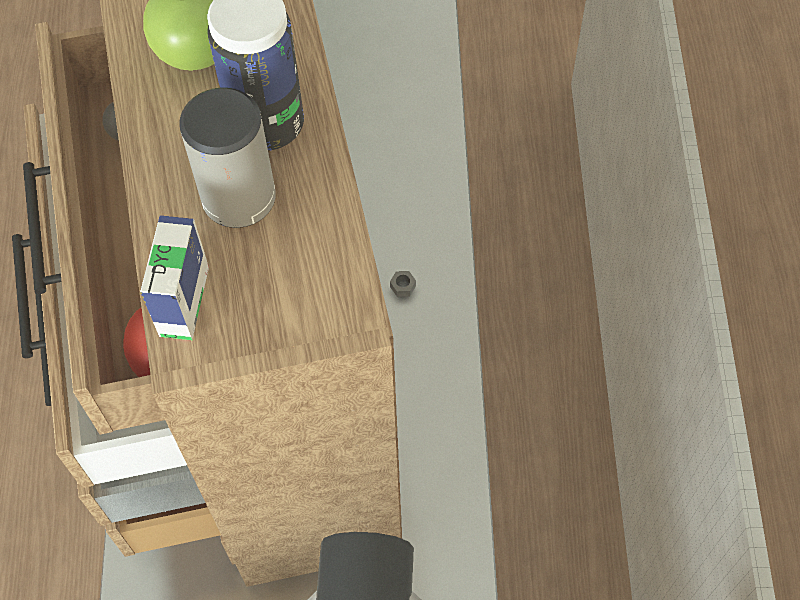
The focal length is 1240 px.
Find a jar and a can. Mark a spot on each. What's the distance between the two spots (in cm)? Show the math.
Jar: at (259, 62), depth ≈ 101.1 cm
Can: at (228, 156), depth ≈ 98.9 cm
Offset in the image plane ≈ 8.2 cm
Depth offset = 101.1 - 98.9 = 2.2 cm
Straight-line distance = √(offset in the image plane² + depth offset²) = √(8.2² + 2.2²) = 8.5 cm
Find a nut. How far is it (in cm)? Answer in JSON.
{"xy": [401, 277], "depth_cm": 175.9}
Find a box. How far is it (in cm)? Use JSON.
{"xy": [175, 277], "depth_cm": 97.5}
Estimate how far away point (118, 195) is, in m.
1.247
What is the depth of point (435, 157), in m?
1.864
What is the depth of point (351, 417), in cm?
115.3
